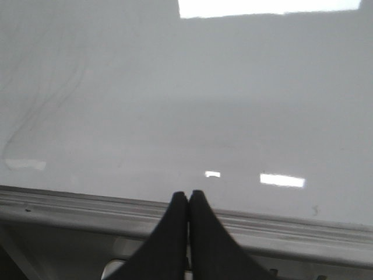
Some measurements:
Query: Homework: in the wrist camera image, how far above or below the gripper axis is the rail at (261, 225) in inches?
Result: down by 1.2 inches
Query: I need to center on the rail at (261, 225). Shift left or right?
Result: right
